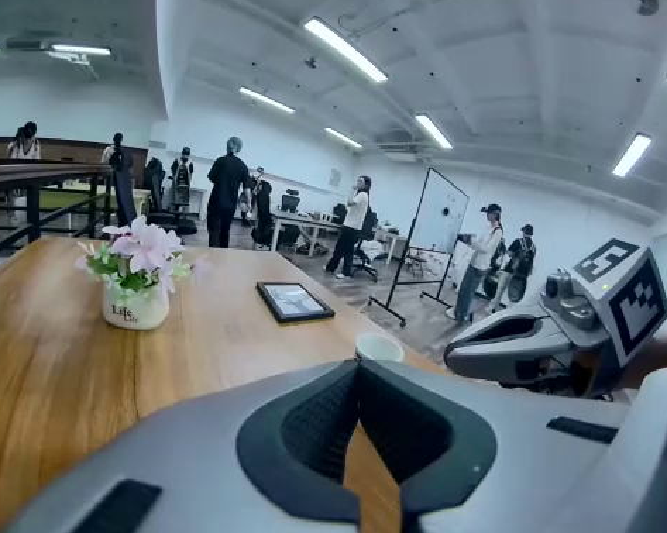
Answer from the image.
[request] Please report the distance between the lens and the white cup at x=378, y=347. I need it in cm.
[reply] 33.8 centimeters
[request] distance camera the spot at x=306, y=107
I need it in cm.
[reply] 456.3 centimeters
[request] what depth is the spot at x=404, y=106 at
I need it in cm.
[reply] 367.4 centimeters
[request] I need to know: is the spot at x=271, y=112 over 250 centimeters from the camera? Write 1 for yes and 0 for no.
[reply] 1
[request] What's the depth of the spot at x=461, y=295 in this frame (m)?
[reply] 2.637 meters
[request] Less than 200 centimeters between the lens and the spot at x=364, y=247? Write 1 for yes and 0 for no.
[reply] 0
